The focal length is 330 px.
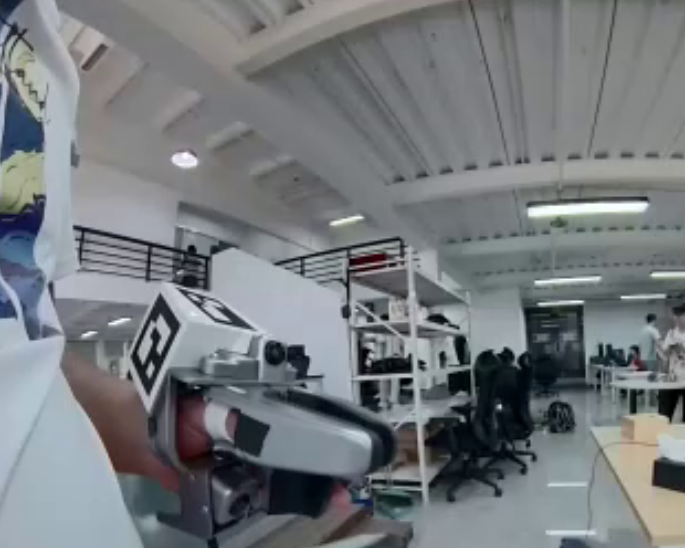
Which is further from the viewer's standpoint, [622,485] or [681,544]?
[622,485]

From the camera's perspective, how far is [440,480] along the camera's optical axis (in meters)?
2.388

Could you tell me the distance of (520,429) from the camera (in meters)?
2.464

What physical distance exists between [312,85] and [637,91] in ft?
6.962

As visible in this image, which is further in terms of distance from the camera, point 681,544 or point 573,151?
point 573,151

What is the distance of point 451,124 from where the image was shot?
2.519 meters

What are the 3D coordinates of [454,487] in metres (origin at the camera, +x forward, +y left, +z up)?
(2.049, -0.733, -1.570)

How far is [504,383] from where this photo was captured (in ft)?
8.765

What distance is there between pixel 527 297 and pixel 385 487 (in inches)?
165.29

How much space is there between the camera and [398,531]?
1572 millimetres

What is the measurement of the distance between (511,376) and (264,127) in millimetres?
2804

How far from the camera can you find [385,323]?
2.554 meters

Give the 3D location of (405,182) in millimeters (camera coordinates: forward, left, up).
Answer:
(3349, -568, 905)

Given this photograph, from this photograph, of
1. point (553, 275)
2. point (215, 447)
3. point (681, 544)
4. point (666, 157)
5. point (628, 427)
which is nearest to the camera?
point (215, 447)

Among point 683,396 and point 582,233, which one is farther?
point 582,233

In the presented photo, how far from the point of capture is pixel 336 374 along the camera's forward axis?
5914mm

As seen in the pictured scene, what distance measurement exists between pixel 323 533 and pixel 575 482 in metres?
2.005

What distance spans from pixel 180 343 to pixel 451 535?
2.113m

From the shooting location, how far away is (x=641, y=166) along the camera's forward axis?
219.4cm

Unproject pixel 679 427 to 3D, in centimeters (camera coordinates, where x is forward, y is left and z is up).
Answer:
(79.6, -136.2, -57.5)

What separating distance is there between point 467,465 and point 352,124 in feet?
9.350

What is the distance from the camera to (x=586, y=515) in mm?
1319

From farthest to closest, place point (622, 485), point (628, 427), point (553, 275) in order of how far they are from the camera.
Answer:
point (553, 275) → point (628, 427) → point (622, 485)
